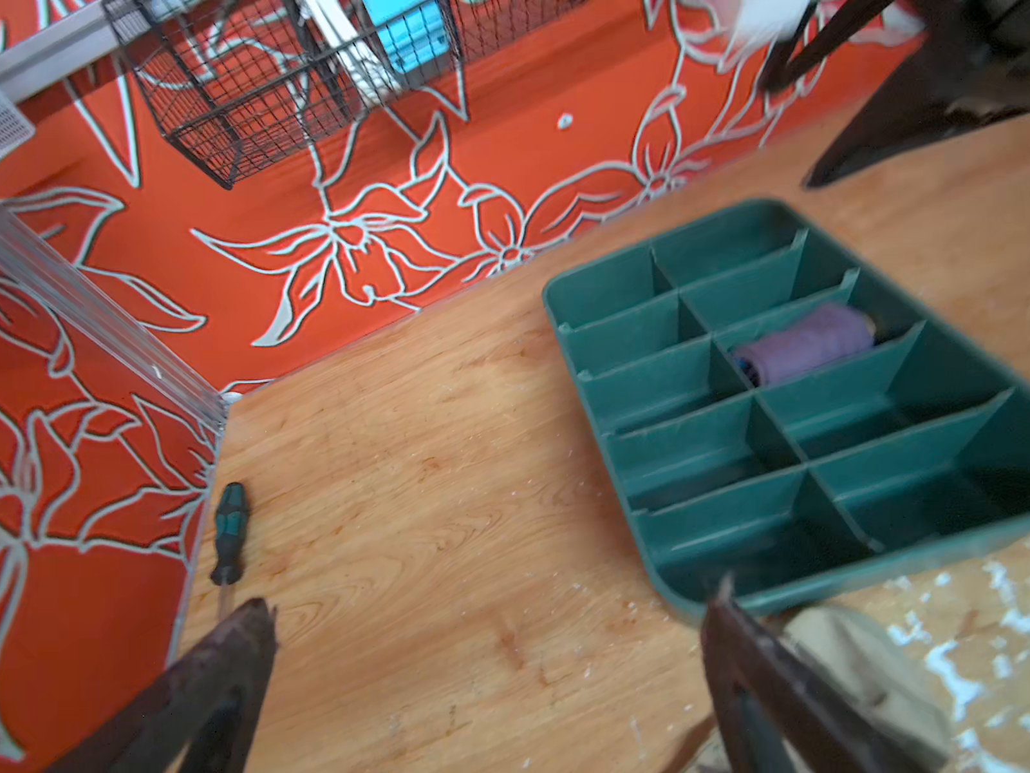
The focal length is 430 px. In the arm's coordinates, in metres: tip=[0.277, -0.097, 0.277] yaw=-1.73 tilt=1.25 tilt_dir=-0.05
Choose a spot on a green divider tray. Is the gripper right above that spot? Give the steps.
Green divider tray: at (859, 473)
Spot straight below the gripper: (610, 751)
Error right in the picture ≈ 0.197 m
Error up in the picture ≈ 0.125 m
Picture right, in the arm's axes = (cos(yaw), sin(yaw)) = (cos(-1.73), sin(-1.73)) = (-0.159, -0.987)
Picture up, in the arm's axes = (-sin(yaw), cos(yaw)) = (0.987, -0.159)
Move = error right · picture right + error up · picture up = 0.197 · (-0.159, -0.987) + 0.125 · (0.987, -0.159) = (0.092, -0.214) m
Goal = tip + move = (0.277, -0.097) + (0.092, -0.214) = (0.369, -0.311) m
Distance to move = √(0.092² + (-0.214)²) = 0.233 m
Lined up (within 0.02 m)? 0.233 ≥ 0.02, so no
